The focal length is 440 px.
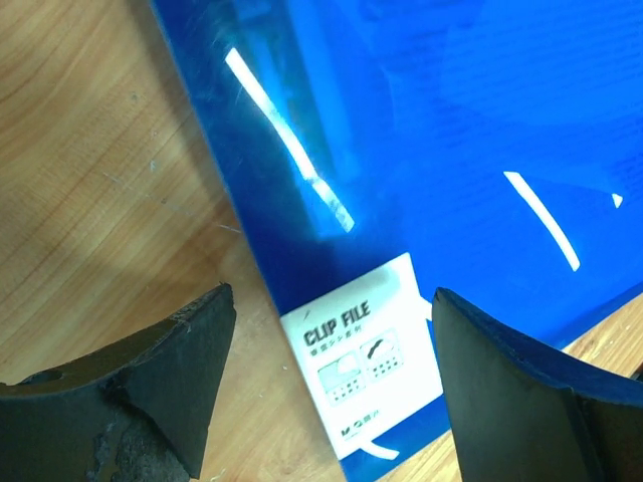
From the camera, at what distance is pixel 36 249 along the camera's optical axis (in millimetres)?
128

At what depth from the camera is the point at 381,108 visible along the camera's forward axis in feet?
0.50

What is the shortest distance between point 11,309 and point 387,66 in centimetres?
14.1

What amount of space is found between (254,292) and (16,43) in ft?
0.32

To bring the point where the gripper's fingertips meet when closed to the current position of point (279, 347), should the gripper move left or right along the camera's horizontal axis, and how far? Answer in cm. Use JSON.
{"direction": "left", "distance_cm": 1.9}

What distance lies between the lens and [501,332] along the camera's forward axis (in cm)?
10.1

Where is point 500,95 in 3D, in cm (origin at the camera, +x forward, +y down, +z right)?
(16.9, -5.7, 7.1)

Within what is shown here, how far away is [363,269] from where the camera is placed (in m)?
0.17

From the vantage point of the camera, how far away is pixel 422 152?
16.3 centimetres

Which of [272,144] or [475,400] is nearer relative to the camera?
[475,400]

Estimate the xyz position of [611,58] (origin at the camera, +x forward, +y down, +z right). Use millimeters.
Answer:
(184, -80, 127)

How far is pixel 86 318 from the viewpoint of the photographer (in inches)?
5.47

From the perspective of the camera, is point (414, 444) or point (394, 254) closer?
point (394, 254)

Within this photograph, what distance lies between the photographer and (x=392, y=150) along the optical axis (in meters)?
0.16

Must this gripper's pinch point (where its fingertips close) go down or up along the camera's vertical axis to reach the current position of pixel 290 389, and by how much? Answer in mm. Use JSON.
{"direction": "down", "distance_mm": 41}

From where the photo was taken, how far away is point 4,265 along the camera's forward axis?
0.13 metres

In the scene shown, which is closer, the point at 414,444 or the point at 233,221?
the point at 233,221

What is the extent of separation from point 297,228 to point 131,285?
0.06 m

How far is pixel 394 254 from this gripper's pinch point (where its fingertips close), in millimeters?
36

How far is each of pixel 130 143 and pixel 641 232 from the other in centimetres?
25.1

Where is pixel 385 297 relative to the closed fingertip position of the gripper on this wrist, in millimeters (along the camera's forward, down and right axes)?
(26, 4, 22)

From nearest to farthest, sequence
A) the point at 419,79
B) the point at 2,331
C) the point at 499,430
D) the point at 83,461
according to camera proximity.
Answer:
1. the point at 83,461
2. the point at 499,430
3. the point at 2,331
4. the point at 419,79

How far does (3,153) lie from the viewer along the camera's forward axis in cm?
11.9

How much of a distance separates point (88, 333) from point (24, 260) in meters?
0.03

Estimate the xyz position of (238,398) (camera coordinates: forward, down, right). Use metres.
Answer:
(0.168, 0.061, -0.032)

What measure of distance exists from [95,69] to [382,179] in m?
0.10

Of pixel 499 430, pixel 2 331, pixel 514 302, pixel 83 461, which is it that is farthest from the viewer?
pixel 514 302
